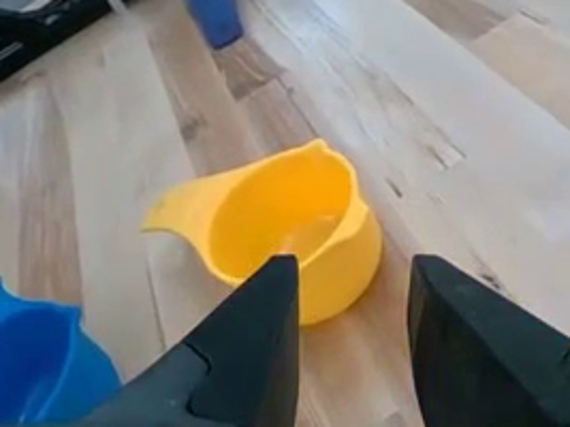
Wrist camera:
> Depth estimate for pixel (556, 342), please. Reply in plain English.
3.0 inches from the camera.
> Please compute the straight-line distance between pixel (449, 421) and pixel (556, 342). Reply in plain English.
That's roughly 0.7 inches.
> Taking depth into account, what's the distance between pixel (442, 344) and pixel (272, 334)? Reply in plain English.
Straight line: 0.9 inches.
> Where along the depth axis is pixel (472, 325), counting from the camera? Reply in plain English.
3.2 inches or so.
